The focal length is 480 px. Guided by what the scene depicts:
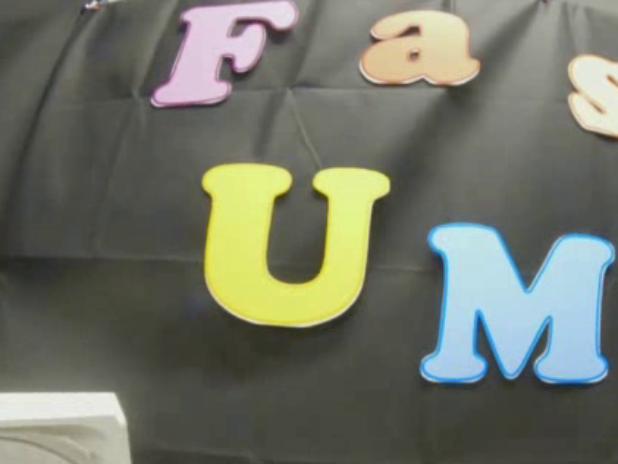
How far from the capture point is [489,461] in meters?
0.731

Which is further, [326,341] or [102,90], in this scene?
[102,90]

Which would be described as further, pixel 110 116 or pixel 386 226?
pixel 110 116

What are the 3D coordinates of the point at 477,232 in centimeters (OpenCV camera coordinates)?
(31.6, -0.4, 84.5)

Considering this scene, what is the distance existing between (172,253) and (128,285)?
0.389 feet

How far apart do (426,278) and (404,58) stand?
55.6 cm

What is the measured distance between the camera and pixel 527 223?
833 mm

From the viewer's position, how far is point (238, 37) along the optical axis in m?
1.043

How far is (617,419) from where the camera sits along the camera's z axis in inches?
27.52

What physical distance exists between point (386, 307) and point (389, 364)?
12.1cm

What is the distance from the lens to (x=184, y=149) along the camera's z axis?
3.213 feet

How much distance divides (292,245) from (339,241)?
92 millimetres

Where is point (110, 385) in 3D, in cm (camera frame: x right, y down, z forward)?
(-42.1, 32.4, 85.2)

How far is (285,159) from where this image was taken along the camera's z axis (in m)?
0.948

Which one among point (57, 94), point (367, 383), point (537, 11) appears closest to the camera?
point (367, 383)

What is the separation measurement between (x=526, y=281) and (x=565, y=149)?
1.095ft

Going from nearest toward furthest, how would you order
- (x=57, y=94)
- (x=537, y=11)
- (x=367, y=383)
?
(x=367, y=383)
(x=537, y=11)
(x=57, y=94)

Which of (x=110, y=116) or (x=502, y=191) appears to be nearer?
(x=502, y=191)

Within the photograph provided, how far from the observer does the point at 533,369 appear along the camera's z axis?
76.6 cm

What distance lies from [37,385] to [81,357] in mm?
148

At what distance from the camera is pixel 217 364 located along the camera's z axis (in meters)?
0.852

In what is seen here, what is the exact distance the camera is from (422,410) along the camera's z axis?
781 mm

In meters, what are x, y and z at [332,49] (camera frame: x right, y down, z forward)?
(0.030, -0.476, 1.002)
